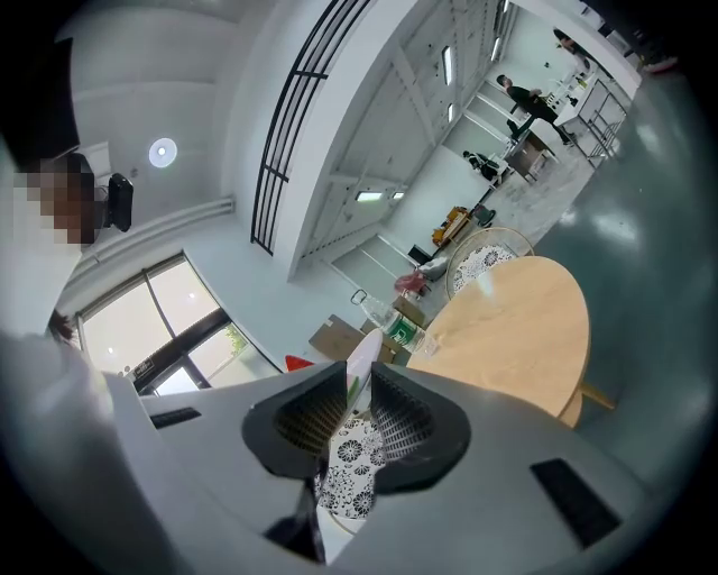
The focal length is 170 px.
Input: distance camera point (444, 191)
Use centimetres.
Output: About 519 cm
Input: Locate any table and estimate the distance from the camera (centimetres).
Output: (506, 331), 28 cm
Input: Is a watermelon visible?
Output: No
